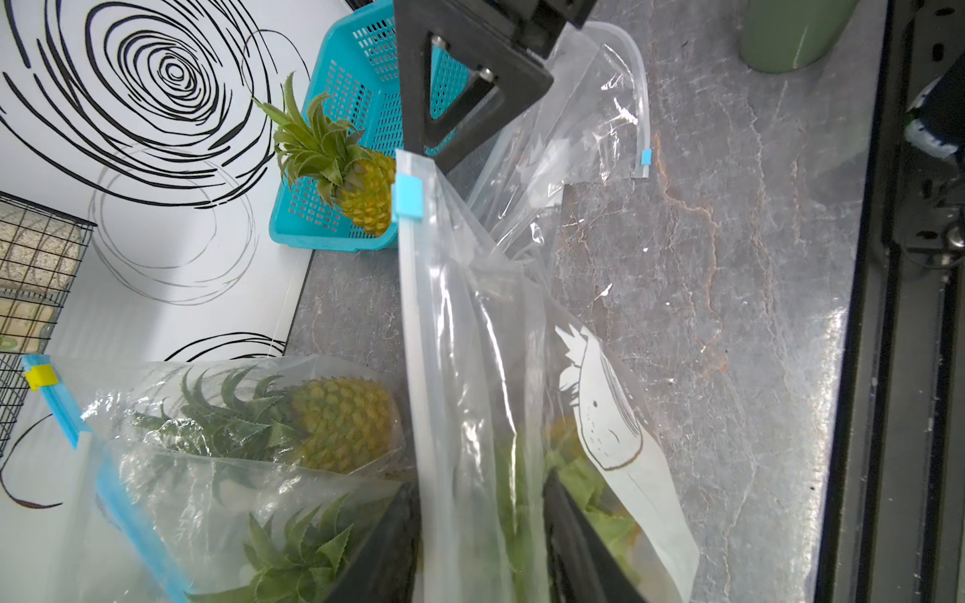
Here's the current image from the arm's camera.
What is the projected distance from the fingertips to the pineapple located at (319, 152) along the approach direction (cm)?
33.4
Side of the pineapple located at (319, 152) with respect to the end effector: left or right?
left
